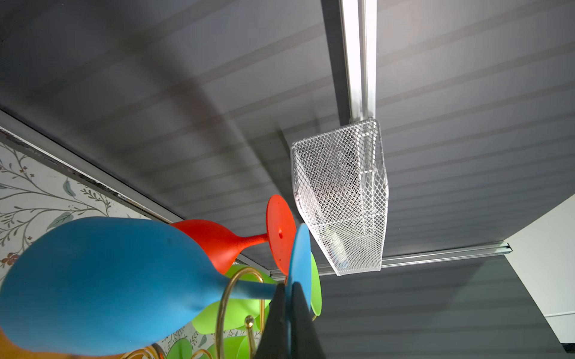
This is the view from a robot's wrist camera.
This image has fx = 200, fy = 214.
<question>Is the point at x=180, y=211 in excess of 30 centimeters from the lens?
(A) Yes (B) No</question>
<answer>(A) Yes</answer>
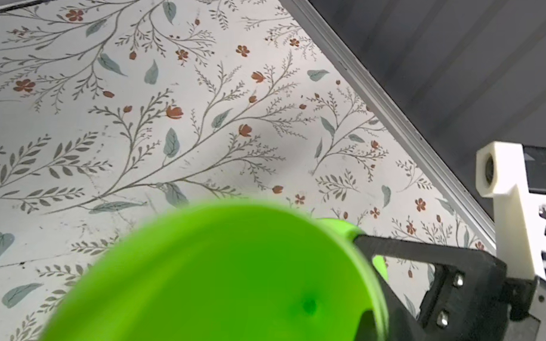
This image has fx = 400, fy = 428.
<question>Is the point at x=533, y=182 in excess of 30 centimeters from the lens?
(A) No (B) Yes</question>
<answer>(A) No</answer>
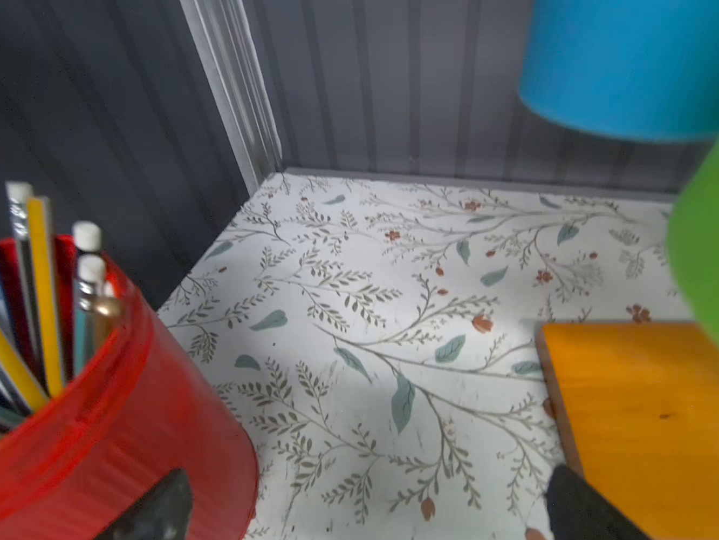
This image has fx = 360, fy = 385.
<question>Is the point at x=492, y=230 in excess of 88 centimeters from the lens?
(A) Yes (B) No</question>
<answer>(B) No</answer>
